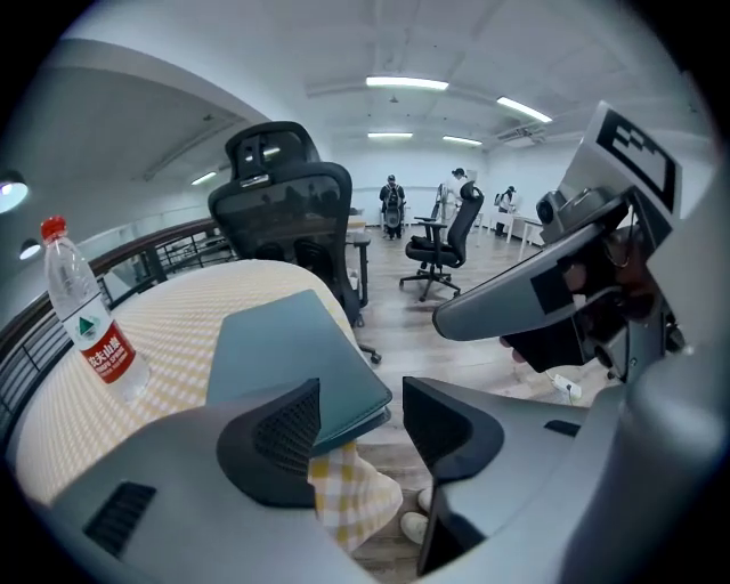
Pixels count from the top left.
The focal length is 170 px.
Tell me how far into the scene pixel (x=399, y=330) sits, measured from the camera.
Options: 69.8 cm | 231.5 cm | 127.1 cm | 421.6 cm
127.1 cm

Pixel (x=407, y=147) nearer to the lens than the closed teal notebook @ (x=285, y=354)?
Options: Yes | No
No

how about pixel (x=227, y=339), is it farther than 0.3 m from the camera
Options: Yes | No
No

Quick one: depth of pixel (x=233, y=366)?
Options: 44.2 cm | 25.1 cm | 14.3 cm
14.3 cm

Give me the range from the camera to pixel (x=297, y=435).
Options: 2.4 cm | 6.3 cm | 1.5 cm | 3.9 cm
6.3 cm

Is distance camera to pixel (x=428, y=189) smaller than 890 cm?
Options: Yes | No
Yes

